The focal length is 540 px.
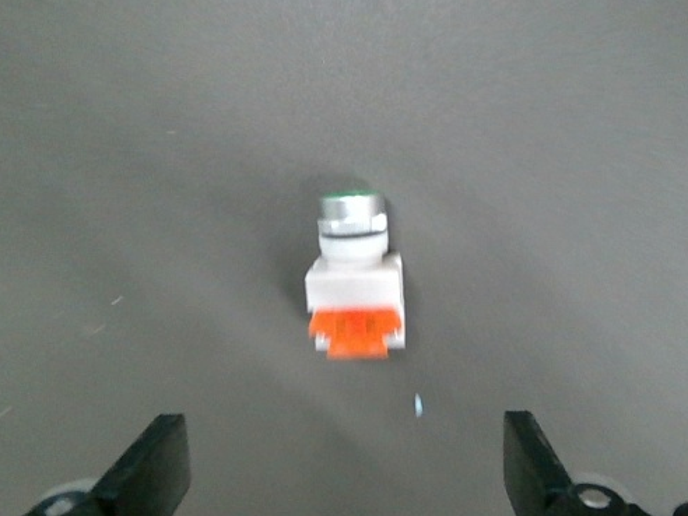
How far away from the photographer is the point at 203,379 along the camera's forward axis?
263 mm

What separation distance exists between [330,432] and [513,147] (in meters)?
0.156

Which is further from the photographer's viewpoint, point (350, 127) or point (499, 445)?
point (499, 445)

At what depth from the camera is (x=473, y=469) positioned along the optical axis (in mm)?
257

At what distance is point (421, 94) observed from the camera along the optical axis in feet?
0.712

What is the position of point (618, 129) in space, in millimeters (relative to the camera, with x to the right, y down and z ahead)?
(111, -52, 210)

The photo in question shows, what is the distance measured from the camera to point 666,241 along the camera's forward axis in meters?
0.219

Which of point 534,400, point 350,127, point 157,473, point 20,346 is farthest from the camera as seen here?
point 20,346

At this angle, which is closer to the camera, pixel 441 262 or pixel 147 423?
pixel 441 262

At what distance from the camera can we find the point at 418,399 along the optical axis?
251 millimetres

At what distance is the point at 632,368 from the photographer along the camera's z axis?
0.234 metres

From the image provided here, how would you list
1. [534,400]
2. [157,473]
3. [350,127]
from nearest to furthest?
[157,473], [350,127], [534,400]

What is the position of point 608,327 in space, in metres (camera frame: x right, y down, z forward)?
(0.117, 0.031, 0.231)

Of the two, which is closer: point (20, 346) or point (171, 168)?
point (171, 168)

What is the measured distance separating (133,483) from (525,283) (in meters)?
0.170

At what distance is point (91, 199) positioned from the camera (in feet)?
0.809

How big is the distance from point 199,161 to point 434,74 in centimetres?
10.6

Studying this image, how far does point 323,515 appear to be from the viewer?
27.4 centimetres

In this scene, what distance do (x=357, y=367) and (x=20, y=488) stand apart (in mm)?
190

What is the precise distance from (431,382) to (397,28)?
0.506 feet

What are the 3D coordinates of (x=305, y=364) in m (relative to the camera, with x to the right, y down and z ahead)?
(-0.017, 0.049, 0.254)

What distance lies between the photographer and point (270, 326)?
0.825 ft

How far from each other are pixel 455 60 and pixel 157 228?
0.147 metres
